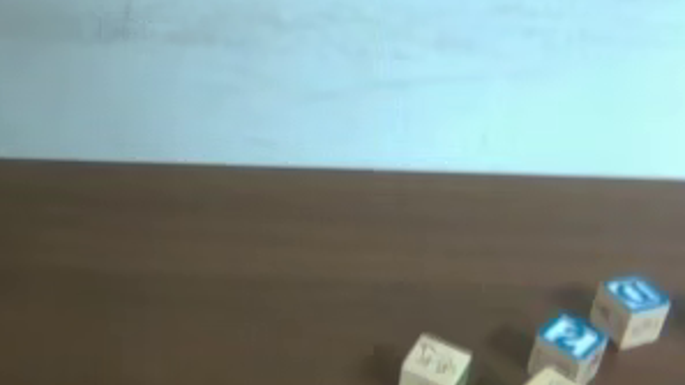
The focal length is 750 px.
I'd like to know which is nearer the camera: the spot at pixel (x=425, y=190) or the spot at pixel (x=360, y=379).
Comparing the spot at pixel (x=425, y=190) and the spot at pixel (x=360, y=379), the smaller distance from the camera belongs to the spot at pixel (x=360, y=379).

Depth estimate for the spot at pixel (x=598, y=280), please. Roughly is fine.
The distance from the camera to the spot at pixel (x=598, y=280) is 56 centimeters.

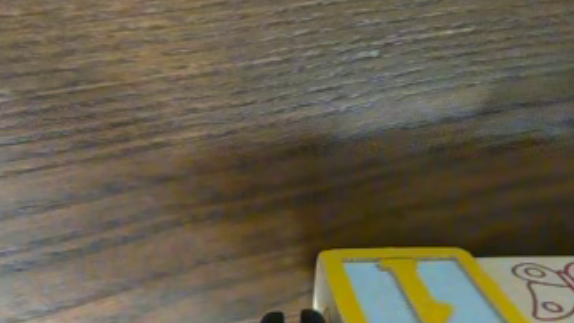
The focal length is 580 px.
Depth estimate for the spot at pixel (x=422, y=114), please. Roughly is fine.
The distance from the camera to the spot at pixel (x=422, y=114) is 11 centimeters.

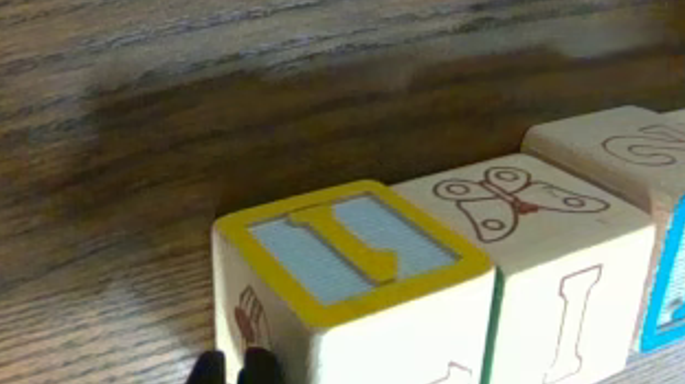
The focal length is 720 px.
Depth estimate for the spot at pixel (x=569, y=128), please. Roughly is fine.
The distance from the camera to the spot at pixel (x=569, y=128) is 14 centimeters.

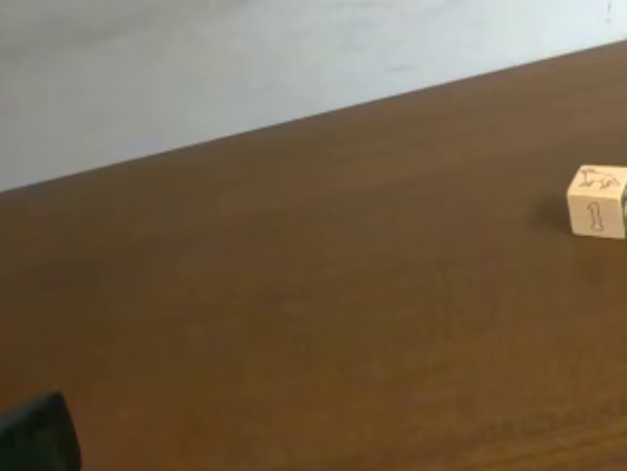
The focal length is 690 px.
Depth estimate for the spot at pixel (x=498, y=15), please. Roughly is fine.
The distance from the camera to the spot at pixel (x=498, y=15) is 57 centimeters.

